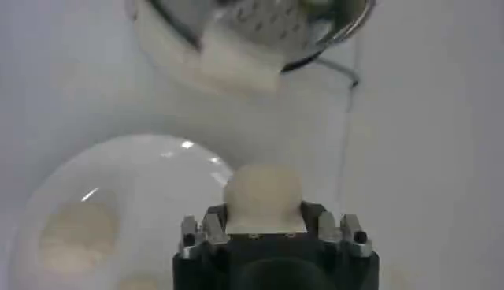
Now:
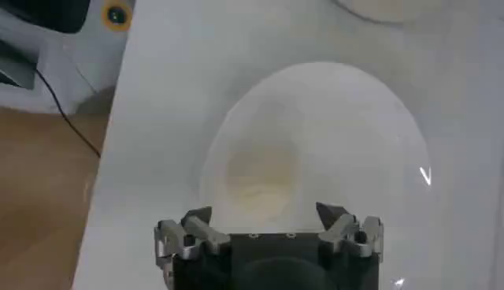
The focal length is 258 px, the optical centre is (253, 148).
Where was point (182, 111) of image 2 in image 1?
[5, 175]
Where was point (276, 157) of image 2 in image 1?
[103, 213]
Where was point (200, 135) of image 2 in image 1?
[24, 196]
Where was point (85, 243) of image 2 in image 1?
out of view
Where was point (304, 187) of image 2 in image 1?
[132, 239]
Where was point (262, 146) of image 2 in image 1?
[88, 205]
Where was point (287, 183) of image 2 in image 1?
[113, 236]
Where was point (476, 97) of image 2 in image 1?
[312, 154]
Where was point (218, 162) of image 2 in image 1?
[35, 222]
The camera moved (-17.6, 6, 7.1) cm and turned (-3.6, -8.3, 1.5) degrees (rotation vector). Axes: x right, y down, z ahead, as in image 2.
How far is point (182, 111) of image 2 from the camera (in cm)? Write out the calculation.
In image 1: (5, 175)
Lens distortion: small
With the camera's turn undone = (5, 175) rotated by (3.6, 8.3, -1.5) degrees = (70, 162)
Disparity in x = 70 - 182 = -112 px
Pixels from centre = 70 - 253 = -183 px
Depth = (focal length * move right - pixels from centre * move ahead) / disparity = (258 * (-17.6) - (-183) * 7.1) / (-112) = (-4540.8 - (-1299.3)) / (-112) = -3241.5 / (-112) = 28.9 cm
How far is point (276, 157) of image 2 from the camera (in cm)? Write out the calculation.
In image 1: (103, 213)
Lens distortion: small
With the camera's turn undone = (103, 213) rotated by (3.6, 8.3, -1.5) degrees = (152, 195)
Disparity in x = 152 - 276 = -124 px
Pixels from centre = 152 - 253 = -101 px
Depth = (focal length * move right - pixels from centre * move ahead) / disparity = (258 * (-17.6) - (-101) * 7.1) / (-124) = (-4540.8 - (-717.1)) / (-124) = -3823.7 / (-124) = 30.8 cm
